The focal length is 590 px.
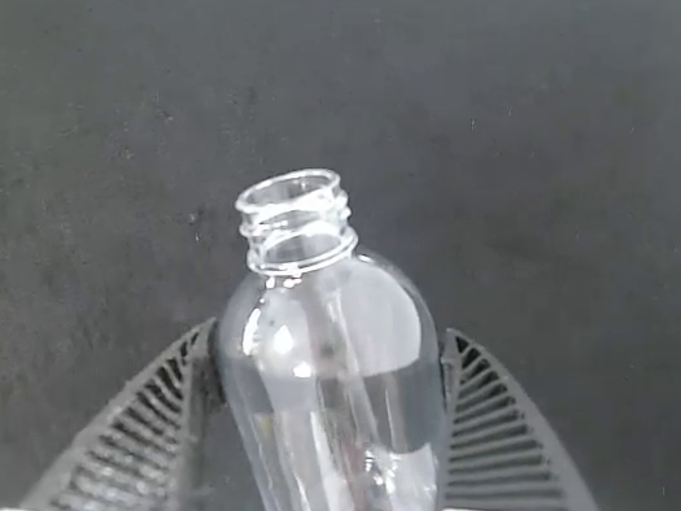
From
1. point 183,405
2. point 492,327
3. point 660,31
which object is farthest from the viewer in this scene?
point 660,31

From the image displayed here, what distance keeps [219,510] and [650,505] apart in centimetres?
17.5

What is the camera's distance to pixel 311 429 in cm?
11.3

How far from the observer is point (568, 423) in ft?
0.823

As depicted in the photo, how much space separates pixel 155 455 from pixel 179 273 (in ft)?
0.615

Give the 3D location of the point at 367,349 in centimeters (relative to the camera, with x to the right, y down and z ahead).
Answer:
(0.5, 1.8, 11.3)

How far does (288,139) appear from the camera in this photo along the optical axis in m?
0.297

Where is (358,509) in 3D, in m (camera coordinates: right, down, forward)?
(0.004, 0.051, 0.117)

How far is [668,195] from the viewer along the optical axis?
279 millimetres

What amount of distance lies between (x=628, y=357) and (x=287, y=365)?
0.653 ft

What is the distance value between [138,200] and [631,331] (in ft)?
0.776

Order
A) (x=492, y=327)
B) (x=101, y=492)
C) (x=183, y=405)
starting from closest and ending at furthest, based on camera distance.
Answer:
(x=101, y=492) → (x=183, y=405) → (x=492, y=327)

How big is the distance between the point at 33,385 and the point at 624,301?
0.268 m

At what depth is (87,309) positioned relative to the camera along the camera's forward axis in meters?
0.274

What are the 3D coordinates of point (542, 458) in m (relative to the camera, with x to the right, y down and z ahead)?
(0.032, 0.032, 0.094)

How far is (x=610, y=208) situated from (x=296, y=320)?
0.704 feet

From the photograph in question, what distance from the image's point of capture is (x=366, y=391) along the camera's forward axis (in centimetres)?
11.3

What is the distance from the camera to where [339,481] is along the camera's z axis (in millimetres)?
116

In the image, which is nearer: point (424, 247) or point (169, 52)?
point (424, 247)

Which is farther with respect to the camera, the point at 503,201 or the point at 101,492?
the point at 503,201

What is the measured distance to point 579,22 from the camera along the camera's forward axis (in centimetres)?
30.9

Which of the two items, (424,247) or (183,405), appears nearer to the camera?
(183,405)

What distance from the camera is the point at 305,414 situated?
0.369ft
